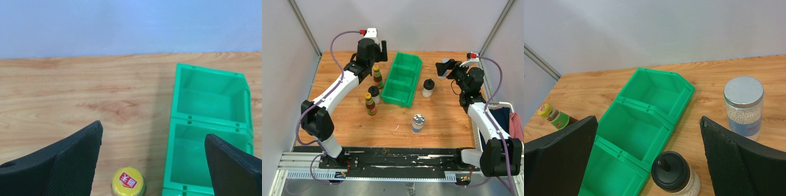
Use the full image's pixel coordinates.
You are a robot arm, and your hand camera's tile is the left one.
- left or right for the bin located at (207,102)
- Right.
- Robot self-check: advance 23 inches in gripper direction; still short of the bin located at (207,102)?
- No.
